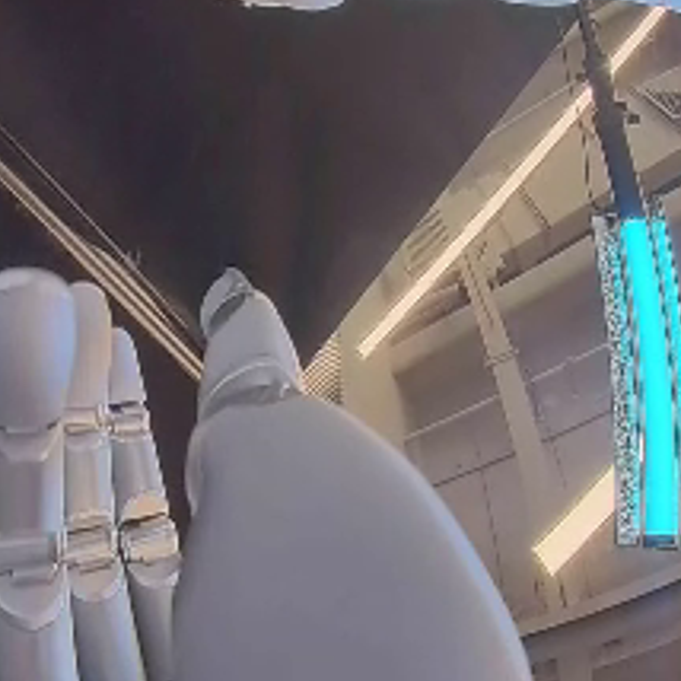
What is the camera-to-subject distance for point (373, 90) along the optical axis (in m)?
1.25

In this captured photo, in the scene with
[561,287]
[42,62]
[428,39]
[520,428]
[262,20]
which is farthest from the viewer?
[561,287]

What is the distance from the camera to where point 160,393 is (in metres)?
1.01

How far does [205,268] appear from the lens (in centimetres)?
127.3

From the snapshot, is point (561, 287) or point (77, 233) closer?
point (77, 233)

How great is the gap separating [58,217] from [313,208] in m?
0.75

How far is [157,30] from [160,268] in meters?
0.55

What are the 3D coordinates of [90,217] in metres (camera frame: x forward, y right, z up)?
(1.035, -0.660, 0.295)

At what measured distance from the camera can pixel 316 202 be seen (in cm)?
134.5

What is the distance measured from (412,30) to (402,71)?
0.10 m

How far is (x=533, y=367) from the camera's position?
294.6cm

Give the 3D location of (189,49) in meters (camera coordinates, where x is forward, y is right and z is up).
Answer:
(0.981, -0.344, 0.610)

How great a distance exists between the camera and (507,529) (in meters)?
2.61

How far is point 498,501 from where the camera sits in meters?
2.71

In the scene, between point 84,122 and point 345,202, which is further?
point 345,202

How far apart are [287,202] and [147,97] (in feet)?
1.58

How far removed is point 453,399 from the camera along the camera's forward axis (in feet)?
9.89

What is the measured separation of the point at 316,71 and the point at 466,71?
522 millimetres

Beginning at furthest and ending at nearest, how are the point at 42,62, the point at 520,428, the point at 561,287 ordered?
the point at 561,287 → the point at 520,428 → the point at 42,62

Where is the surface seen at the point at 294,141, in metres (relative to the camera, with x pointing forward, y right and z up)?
(1.224, -0.116, 0.465)

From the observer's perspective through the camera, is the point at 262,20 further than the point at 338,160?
No

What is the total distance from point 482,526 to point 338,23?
8.078ft

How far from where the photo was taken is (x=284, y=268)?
1415mm
